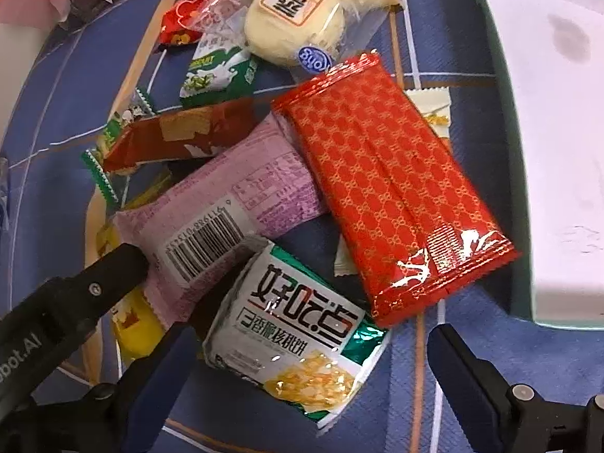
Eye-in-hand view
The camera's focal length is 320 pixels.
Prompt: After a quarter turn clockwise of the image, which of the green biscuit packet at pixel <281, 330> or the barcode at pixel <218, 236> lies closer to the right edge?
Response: The barcode

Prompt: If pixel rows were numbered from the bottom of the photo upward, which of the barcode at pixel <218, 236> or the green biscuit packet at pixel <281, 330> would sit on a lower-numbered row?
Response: The green biscuit packet

